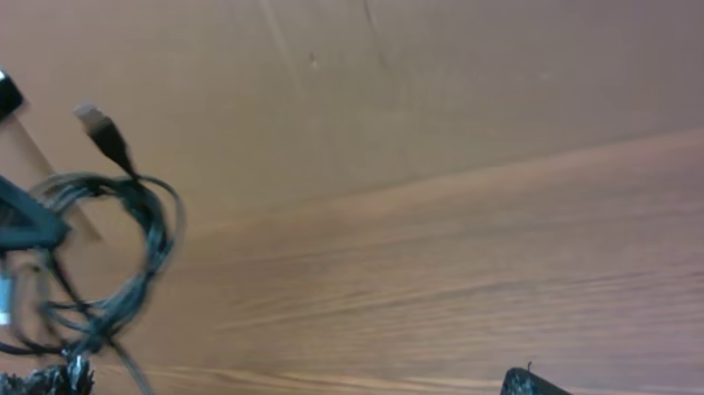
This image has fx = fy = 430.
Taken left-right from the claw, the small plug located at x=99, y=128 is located 0.122 meters to the left.
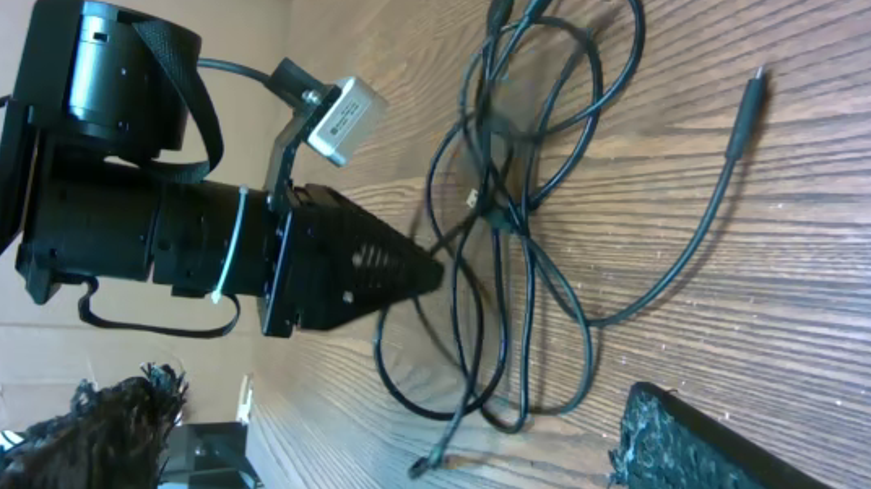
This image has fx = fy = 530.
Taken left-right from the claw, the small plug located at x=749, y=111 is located 0.152 meters to the right.
